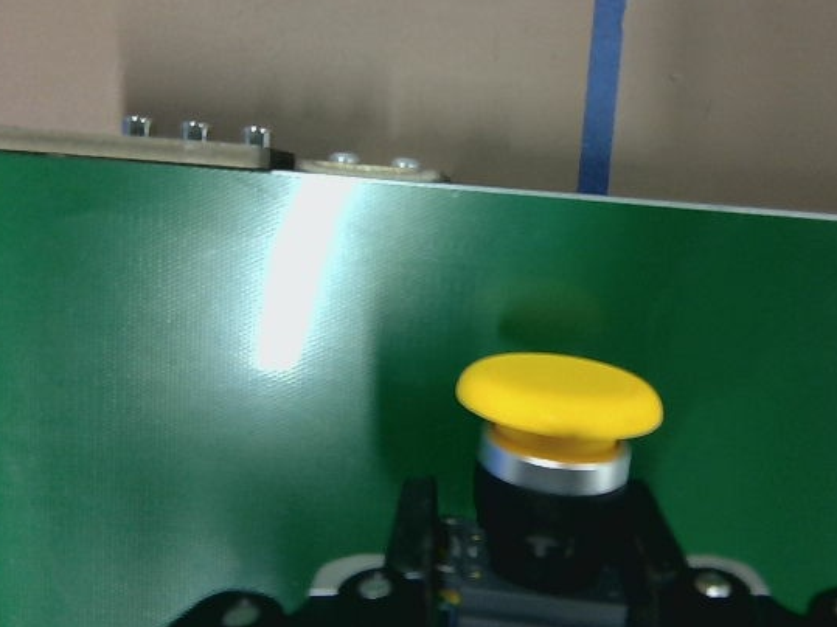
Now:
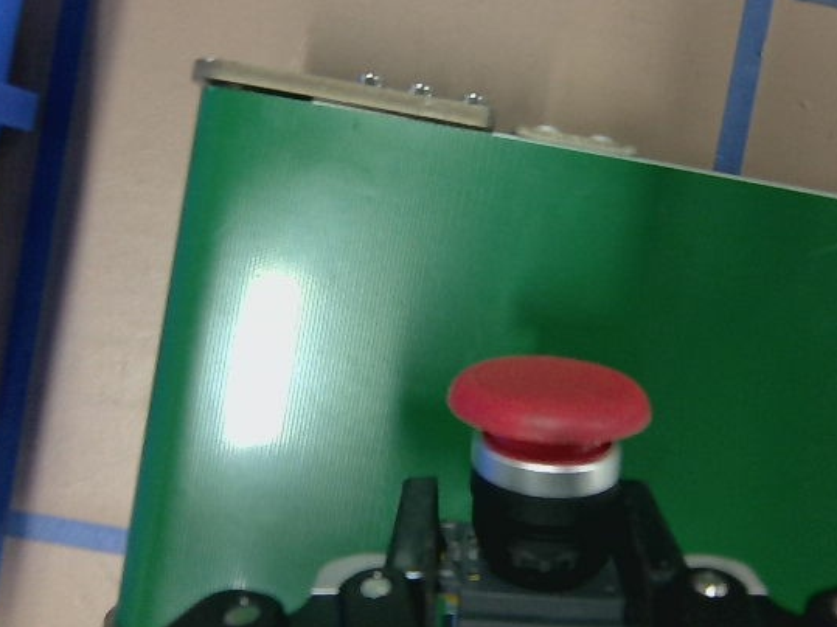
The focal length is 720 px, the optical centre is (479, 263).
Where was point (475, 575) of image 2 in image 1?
moved
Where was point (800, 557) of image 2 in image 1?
hidden
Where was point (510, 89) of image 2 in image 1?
[346, 95]
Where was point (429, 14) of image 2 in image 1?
[247, 21]
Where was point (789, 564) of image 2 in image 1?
hidden
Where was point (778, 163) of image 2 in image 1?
[652, 148]
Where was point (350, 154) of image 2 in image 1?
[111, 214]
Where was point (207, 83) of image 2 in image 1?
out of view
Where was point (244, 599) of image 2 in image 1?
on the gripper
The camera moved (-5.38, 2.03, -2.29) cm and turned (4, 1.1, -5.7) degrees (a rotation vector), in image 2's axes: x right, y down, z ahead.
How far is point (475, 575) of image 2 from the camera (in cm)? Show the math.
Same point in image 1: it moved, so can't triangulate
Depth by eye ≈ 13.9 cm
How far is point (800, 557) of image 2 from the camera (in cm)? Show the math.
Same point in image 1: hidden, so can't triangulate
Depth by eye ≈ 19.4 cm
